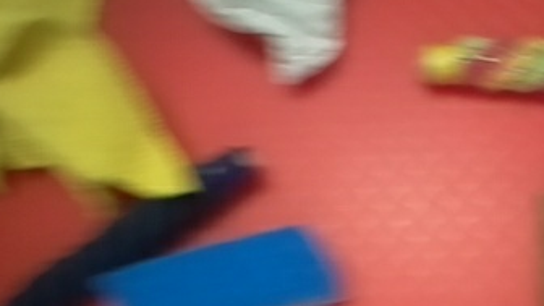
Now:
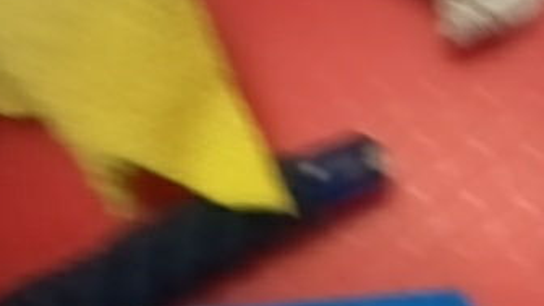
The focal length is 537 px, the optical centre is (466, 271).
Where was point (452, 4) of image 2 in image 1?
[285, 63]
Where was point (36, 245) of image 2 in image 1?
[54, 244]
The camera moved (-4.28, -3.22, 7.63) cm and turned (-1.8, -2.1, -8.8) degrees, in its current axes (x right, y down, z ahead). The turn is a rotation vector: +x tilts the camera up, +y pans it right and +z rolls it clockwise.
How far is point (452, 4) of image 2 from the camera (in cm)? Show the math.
In image 1: (285, 63)
Lens distortion: small
With the camera's turn undone = (285, 63) rotated by (1.8, 2.1, 8.8) degrees = (339, 22)
Disparity in x = 339 − 452 = -113 px
Pixels from centre = 339 − 466 = -127 px
Depth = (focal length × move right − pixels from centre × move ahead) ÷ disparity = (537 × (-4.28) − (-127) × 7.63) ÷ (-113) = (-2298.36 − (-969.01)) ÷ (-113) = -1329.35 ÷ (-113) = 11.8 cm
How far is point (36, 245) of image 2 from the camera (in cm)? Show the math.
In image 1: (54, 244)
Lens distortion: too large to triangulate
Depth by eye ≈ 11.3 cm
